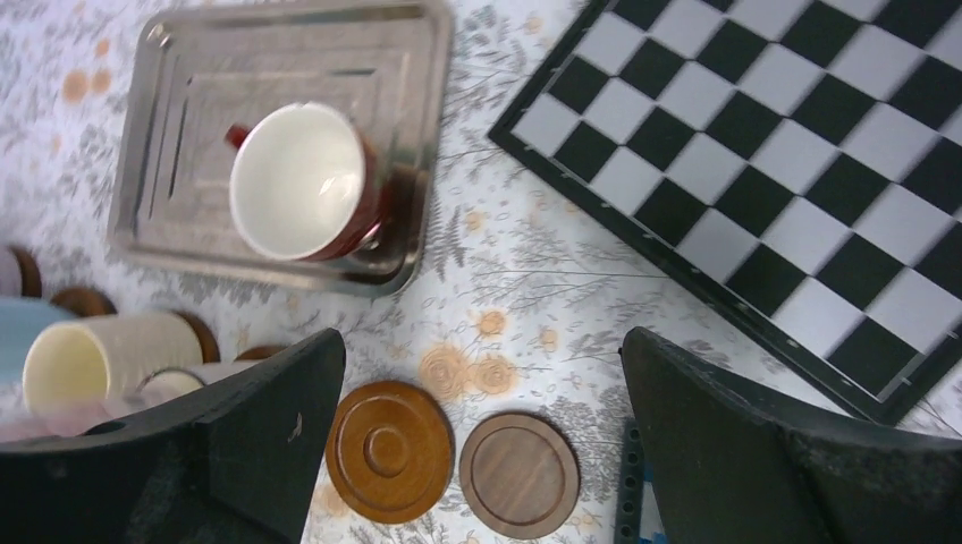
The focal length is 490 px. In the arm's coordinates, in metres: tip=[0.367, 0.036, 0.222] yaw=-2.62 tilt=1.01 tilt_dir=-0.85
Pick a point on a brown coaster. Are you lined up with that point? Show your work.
Brown coaster: at (519, 465)
Where the gripper would land, going straight down: (577, 333)
Error right in the image ~ -0.043 m
Error up in the image ~ -0.095 m
Image right, in the arm's axes = (cos(yaw), sin(yaw)) = (cos(-2.62), sin(-2.62)) = (-0.867, -0.498)
Image up, in the arm's axes = (-sin(yaw), cos(yaw)) = (0.498, -0.867)
Move = error right * image right + error up * image up = -0.043 * (-0.867, -0.498) + (-0.095) * (0.498, -0.867) = (-0.010, 0.104) m
Goal = tip + move = (0.367, 0.036) + (-0.010, 0.104) = (0.357, 0.140) m
Length of the move = sqrt((-0.010)**2 + 0.104**2) = 0.104 m
Lined up (within 0.02 m)? 0.104 >= 0.02, so no
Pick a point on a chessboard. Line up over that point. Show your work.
Chessboard: at (740, 124)
Where the gripper would land, going straight down: (577, 333)
Error right in the image ~ 0.111 m
Error up in the image ~ 0.133 m
Image right, in the arm's axes = (cos(yaw), sin(yaw)) = (cos(-2.62), sin(-2.62)) = (-0.867, -0.498)
Image up, in the arm's axes = (-sin(yaw), cos(yaw)) = (0.498, -0.867)
Move = error right * image right + error up * image up = 0.111 * (-0.867, -0.498) + 0.133 * (0.498, -0.867) = (-0.030, -0.171) m
Goal = tip + move = (0.367, 0.036) + (-0.030, -0.171) = (0.337, -0.135) m
Length of the move = sqrt((-0.030)**2 + (-0.171)**2) = 0.174 m
Already lined up (within 0.02 m)? 0.174 >= 0.02, so no
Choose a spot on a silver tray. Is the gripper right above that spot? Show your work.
Silver tray: at (348, 53)
Where the gripper would land, going straight down: (577, 333)
Error right in the image ~ -0.194 m
Error up in the image ~ 0.246 m
Image right, in the arm's axes = (cos(yaw), sin(yaw)) = (cos(-2.62), sin(-2.62)) = (-0.867, -0.498)
Image up, in the arm's axes = (-sin(yaw), cos(yaw)) = (0.498, -0.867)
Move = error right * image right + error up * image up = -0.194 * (-0.867, -0.498) + 0.246 * (0.498, -0.867) = (0.291, -0.117) m
Goal = tip + move = (0.367, 0.036) + (0.291, -0.117) = (0.658, -0.081) m
Length of the move = sqrt(0.291**2 + (-0.117)**2) = 0.314 m
Lined up (within 0.02 m)? 0.314 >= 0.02, so no
